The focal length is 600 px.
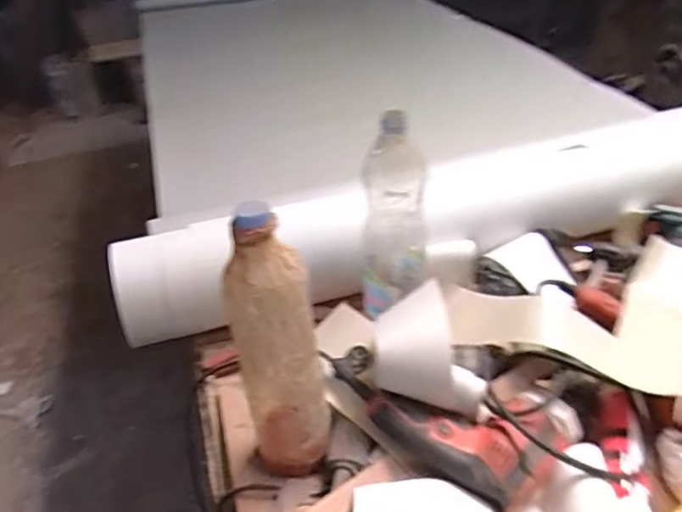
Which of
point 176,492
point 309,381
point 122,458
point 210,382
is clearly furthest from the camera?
point 122,458

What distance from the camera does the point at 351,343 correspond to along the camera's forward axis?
0.76 metres

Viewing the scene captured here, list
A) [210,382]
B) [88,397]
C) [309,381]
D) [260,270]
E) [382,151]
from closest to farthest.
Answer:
[260,270], [309,381], [382,151], [210,382], [88,397]

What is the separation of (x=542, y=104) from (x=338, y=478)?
147.9cm

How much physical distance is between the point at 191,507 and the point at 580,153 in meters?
1.37

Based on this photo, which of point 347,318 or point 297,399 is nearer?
point 297,399

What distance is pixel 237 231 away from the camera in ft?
1.77

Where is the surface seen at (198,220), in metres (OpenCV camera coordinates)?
(-0.230, -0.057, 0.971)

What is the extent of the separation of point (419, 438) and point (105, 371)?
185.6 centimetres

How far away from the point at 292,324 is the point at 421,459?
212 mm

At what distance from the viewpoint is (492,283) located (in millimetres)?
855

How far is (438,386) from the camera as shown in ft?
2.16

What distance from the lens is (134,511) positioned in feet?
5.73

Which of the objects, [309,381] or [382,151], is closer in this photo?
[309,381]

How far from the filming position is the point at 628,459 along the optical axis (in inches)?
25.56

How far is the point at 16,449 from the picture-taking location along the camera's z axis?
6.831ft

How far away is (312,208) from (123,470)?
4.401 ft

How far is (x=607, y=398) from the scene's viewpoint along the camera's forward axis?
28.47 inches

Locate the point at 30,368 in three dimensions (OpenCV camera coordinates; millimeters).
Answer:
(-1246, 452, 2425)

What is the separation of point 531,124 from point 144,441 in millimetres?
1578

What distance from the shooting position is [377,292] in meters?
0.85

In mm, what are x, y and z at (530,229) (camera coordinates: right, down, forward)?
(316, -45, 1007)
